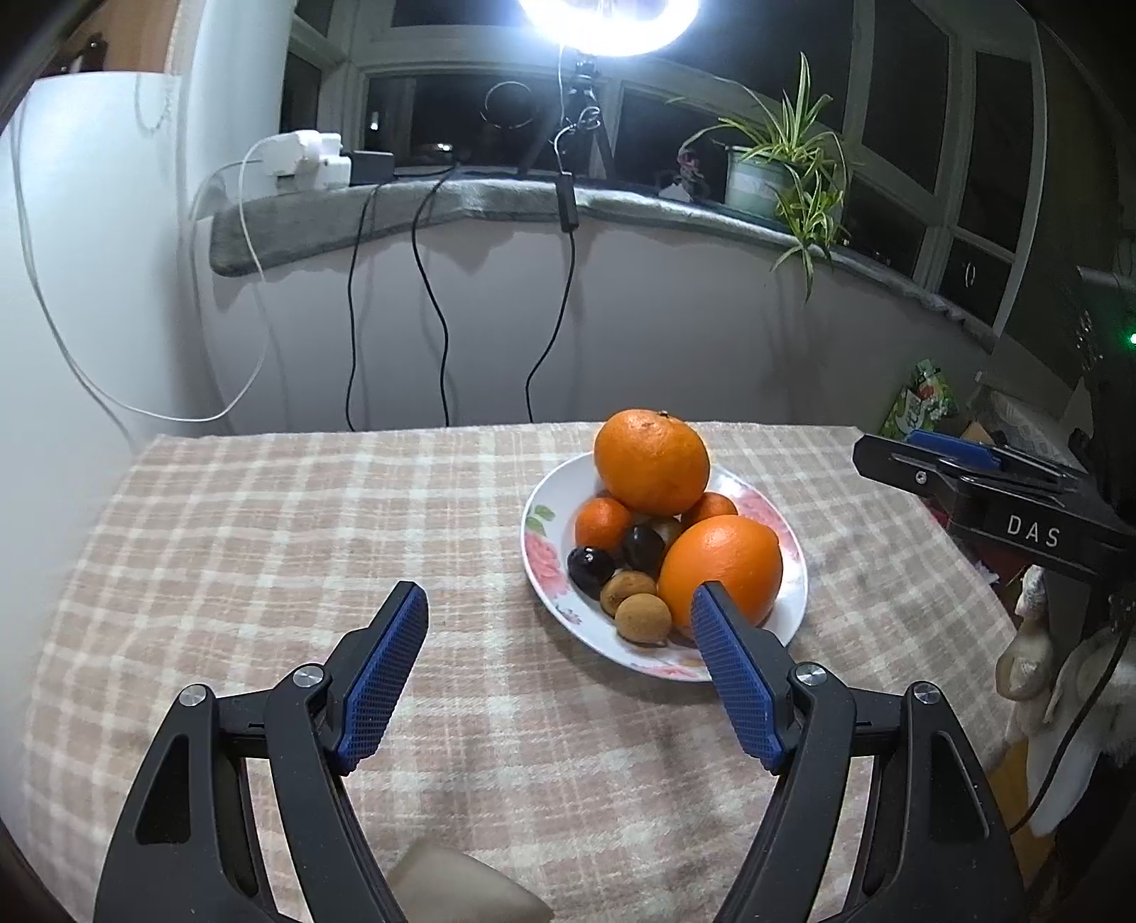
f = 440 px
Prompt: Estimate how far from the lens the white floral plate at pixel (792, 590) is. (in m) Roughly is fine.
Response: 0.23 meters.

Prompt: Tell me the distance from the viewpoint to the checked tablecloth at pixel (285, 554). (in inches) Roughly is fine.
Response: I'd say 9 inches.

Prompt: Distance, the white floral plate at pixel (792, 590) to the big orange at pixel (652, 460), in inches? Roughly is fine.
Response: Straight line: 5 inches.

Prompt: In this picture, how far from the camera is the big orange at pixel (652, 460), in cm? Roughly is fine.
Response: About 24 centimeters from the camera.

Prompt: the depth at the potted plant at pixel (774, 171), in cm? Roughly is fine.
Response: About 45 centimeters.

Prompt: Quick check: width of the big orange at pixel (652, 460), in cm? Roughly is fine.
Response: Maybe 7 centimeters.

